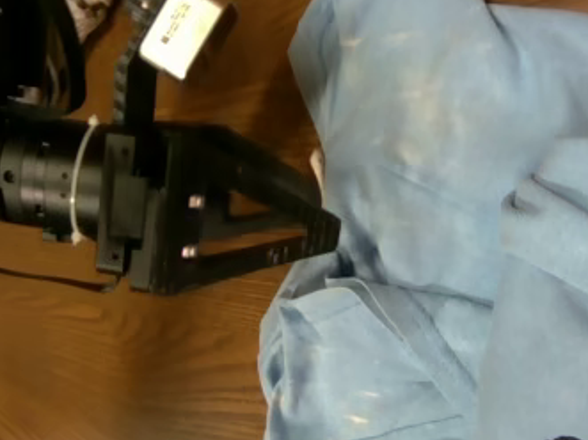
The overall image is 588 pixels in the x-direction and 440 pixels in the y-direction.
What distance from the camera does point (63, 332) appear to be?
58.1 centimetres

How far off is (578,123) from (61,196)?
21.5cm

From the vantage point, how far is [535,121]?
9.34 inches

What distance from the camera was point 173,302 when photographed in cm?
43.8

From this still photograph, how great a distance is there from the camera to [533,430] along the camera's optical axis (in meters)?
0.205

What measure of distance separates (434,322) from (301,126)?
0.144m

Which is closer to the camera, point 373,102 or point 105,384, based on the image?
point 373,102

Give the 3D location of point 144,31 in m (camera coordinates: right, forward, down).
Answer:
(-0.059, 0.228, -0.074)

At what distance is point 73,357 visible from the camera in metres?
0.565

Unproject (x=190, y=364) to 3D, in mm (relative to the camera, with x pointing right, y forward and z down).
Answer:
(-78, 424, 109)

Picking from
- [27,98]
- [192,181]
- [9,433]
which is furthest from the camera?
[9,433]

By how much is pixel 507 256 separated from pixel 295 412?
15.7 centimetres

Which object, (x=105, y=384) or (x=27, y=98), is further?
(x=105, y=384)

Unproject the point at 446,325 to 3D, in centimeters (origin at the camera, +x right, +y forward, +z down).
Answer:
(6.6, 25.3, 4.6)

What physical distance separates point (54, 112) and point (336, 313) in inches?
6.56

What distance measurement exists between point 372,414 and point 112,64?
366mm

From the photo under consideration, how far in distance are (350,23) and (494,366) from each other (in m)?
0.183

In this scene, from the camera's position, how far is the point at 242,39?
379 mm

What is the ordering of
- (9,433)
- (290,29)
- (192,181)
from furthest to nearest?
(9,433), (290,29), (192,181)

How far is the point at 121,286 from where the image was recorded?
493 millimetres

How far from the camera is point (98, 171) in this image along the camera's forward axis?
24.6cm

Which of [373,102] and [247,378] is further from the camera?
[247,378]

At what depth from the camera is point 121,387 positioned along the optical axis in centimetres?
49.7
